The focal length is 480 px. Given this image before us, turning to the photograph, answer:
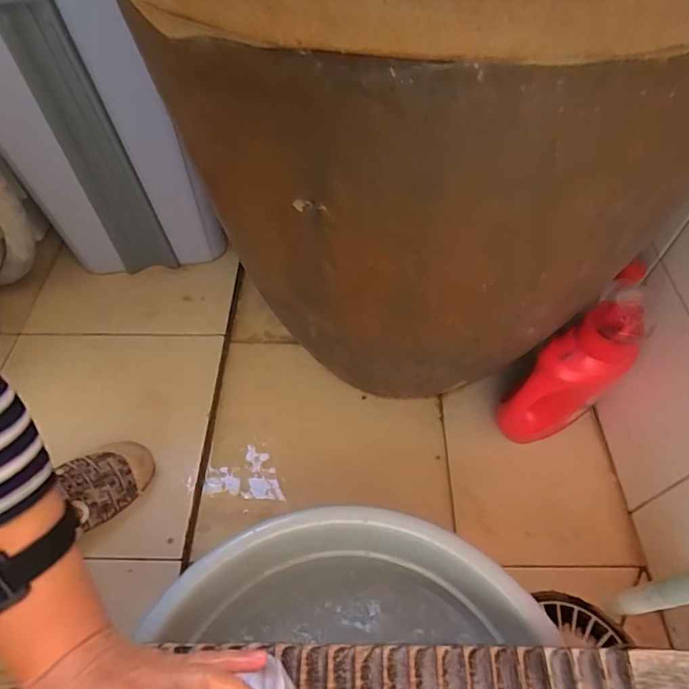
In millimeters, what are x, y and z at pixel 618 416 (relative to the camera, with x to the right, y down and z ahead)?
(336, 88, 595)

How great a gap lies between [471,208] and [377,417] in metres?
0.406

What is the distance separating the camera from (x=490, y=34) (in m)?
0.191

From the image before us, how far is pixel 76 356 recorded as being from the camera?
696mm

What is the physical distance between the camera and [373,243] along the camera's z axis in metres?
0.307

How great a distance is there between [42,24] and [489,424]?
0.658 meters

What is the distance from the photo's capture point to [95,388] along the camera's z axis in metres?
0.668

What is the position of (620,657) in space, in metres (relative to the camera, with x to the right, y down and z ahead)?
(0.205, 0.233, 0.360)

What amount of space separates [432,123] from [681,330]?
44.9 centimetres

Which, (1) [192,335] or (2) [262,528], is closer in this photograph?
(2) [262,528]

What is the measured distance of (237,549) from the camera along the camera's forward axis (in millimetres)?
432

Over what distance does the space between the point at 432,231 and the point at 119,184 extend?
0.490 metres

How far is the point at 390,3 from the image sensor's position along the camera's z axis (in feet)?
0.635

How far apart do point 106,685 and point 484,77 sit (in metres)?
0.382

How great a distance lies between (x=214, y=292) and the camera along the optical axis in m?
0.740

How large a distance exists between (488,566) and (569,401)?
19.8 cm

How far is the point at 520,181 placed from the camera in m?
0.259

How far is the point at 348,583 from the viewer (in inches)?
18.73

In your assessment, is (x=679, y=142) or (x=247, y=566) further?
(x=247, y=566)

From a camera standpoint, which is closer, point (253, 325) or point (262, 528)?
point (262, 528)

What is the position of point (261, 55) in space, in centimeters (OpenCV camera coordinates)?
(-3.9, -13.5, 22.6)

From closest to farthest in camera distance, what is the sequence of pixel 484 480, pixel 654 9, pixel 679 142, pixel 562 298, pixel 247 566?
pixel 654 9, pixel 679 142, pixel 562 298, pixel 247 566, pixel 484 480

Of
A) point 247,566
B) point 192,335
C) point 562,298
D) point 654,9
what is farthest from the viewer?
point 192,335
